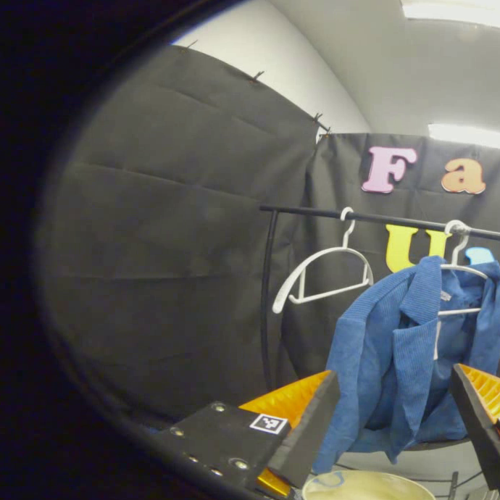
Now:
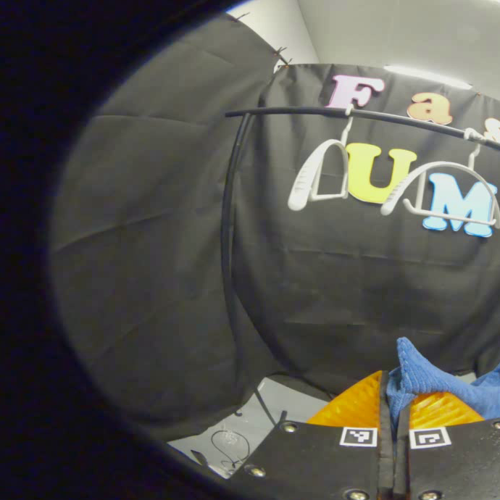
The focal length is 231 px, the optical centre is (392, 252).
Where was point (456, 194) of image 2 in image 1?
hidden
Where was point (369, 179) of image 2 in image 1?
[407, 256]
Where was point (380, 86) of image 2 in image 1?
[413, 157]
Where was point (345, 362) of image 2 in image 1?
hidden
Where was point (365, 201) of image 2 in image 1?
hidden
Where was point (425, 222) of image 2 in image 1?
hidden
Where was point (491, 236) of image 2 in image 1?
out of view
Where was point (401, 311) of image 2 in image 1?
hidden
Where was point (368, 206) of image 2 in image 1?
hidden
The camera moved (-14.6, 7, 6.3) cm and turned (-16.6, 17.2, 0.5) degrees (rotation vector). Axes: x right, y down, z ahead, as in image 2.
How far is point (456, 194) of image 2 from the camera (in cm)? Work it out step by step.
In image 1: hidden, so can't triangulate
Depth by eye ~ 106.0 cm
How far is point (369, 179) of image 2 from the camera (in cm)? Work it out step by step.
In image 1: (407, 256)
Lens distortion: too large to triangulate
Depth by eye ~ 103.6 cm
